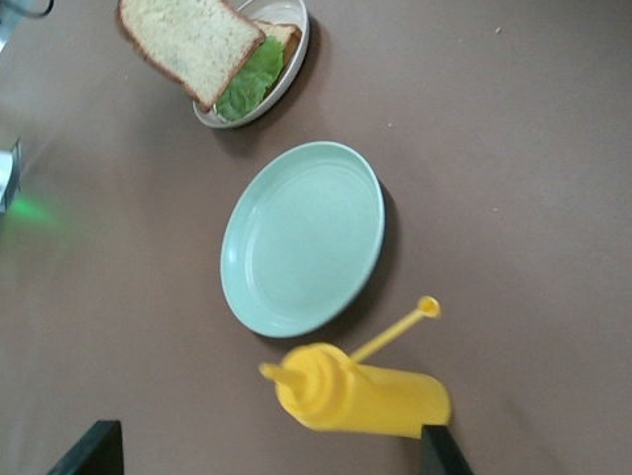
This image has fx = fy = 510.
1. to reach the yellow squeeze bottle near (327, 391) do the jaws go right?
yes
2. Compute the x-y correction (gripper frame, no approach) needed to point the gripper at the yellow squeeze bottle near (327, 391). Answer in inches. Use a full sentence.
To line the gripper up with the yellow squeeze bottle near (327, 391) in its own frame, it should move 0.9in to the right and 1.2in down.
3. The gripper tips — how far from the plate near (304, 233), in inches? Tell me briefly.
Straight-line range from the fingertips to the plate near (304, 233): 14.0in.
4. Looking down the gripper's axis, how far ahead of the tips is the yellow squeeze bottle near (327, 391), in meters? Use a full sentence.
Along where the gripper points, the separation between its tips and the yellow squeeze bottle near (327, 391) is 0.108m.
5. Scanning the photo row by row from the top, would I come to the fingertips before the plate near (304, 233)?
No.
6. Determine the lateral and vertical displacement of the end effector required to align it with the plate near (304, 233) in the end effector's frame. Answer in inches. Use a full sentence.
The alignment correction needed for the plate near (304, 233) in the gripper's frame is 0.3in to the right and 1.4in up.
